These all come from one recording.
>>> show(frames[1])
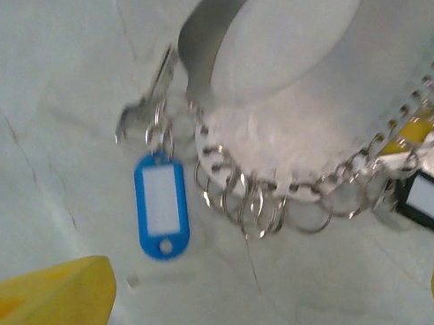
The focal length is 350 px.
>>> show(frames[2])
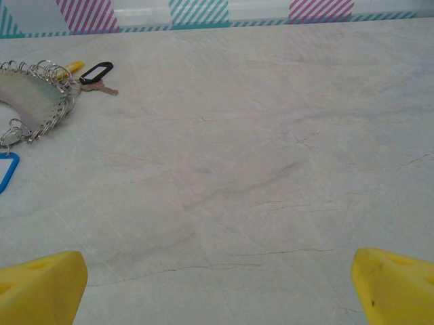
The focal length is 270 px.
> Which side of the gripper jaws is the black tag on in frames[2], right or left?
left
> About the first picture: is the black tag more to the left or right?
right
